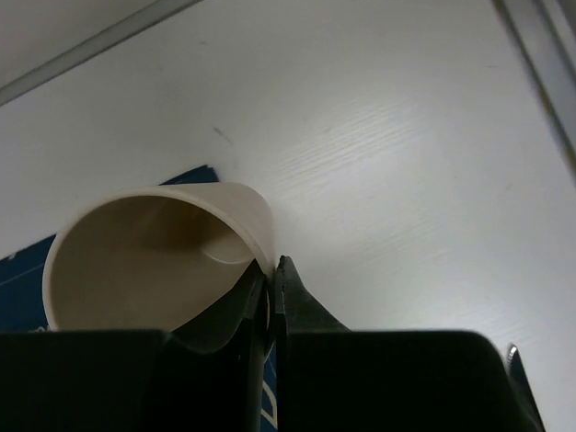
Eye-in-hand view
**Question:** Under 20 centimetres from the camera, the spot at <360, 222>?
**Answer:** nope

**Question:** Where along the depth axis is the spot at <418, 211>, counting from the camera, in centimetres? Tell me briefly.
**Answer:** The camera sees the spot at <418, 211> at a depth of 32.1 centimetres.

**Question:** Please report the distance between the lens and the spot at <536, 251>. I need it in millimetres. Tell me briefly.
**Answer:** The estimated depth of the spot at <536, 251> from the camera is 314 millimetres.

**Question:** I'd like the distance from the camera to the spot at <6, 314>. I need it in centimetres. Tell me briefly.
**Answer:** Looking through the camera, the spot at <6, 314> is about 35.3 centimetres away.

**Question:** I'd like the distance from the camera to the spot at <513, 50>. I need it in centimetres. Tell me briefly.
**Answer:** The camera is separated from the spot at <513, 50> by 31.4 centimetres.

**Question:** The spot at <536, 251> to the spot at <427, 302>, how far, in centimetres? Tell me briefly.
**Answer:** The distance from the spot at <536, 251> to the spot at <427, 302> is 10.4 centimetres.

